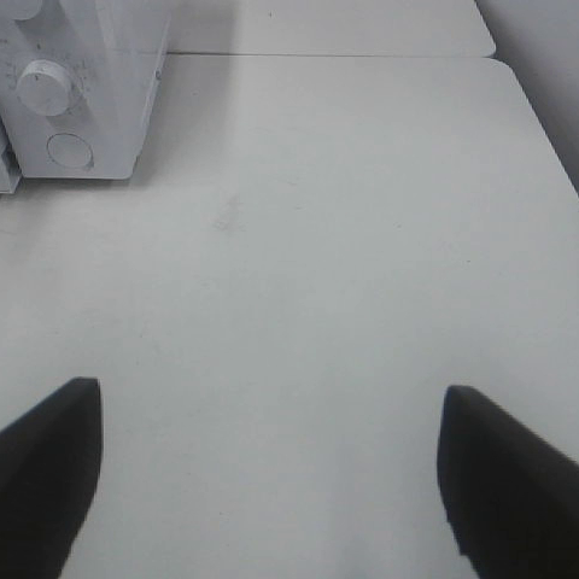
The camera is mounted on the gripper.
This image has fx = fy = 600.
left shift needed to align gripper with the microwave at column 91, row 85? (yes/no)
yes
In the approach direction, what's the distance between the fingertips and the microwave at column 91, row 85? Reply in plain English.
In the pointing direction, the distance still to close between the jaws and the microwave at column 91, row 85 is 0.375 metres.
